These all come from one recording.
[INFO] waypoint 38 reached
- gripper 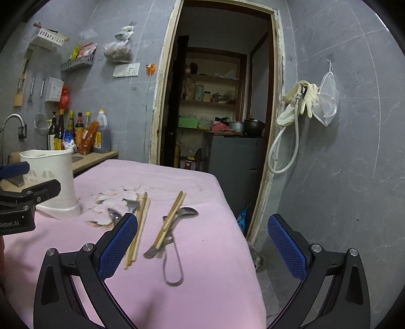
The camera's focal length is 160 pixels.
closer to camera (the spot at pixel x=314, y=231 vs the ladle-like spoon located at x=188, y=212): ladle-like spoon located at x=188, y=212
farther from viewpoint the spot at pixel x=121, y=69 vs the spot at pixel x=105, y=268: spot at pixel x=121, y=69
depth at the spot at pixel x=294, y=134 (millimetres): 812
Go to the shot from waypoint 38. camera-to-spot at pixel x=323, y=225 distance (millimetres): 498
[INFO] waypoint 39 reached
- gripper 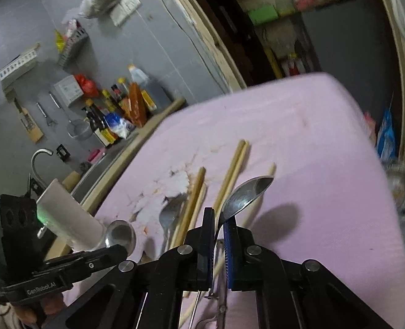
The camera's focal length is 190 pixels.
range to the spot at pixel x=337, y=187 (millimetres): 121
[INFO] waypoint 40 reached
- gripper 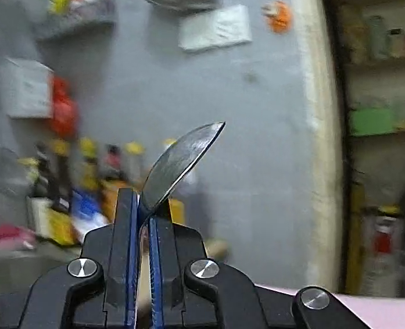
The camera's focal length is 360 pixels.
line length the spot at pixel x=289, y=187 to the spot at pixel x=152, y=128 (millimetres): 378
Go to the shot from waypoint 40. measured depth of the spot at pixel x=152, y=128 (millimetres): 912
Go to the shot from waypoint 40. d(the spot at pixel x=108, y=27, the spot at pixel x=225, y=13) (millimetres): 368
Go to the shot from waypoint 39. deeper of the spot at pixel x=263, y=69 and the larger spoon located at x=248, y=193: spot at pixel x=263, y=69
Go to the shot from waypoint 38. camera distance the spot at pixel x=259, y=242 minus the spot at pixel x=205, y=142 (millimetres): -456
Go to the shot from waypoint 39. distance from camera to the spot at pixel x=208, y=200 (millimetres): 212
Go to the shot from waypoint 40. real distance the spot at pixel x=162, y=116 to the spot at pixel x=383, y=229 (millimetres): 1265
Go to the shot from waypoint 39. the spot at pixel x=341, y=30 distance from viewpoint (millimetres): 542
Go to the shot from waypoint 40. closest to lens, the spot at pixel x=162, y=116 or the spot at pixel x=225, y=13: spot at pixel x=225, y=13
